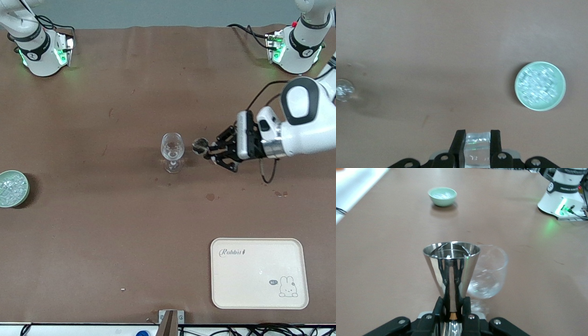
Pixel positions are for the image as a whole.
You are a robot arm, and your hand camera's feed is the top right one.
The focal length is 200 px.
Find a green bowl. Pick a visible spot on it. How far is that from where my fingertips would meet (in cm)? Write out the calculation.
Where the fingertips would meet: at (477, 141), depth ≈ 16.4 cm
Green bowl: at (540, 86), depth ≈ 56.2 cm
Ahead = object depth − fingertip depth = 56.2 − 16.4 = 39.8 cm
Right of the fingertips ≈ 15.0 cm
Down from the fingertips ≈ -0.9 cm
Distance = √(ahead² + right² + down²) = √(39.8² + 15.0² + (-0.9)²) = 42.5 cm
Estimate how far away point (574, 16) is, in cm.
57.1
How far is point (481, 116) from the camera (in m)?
0.599
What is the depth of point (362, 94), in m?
0.598
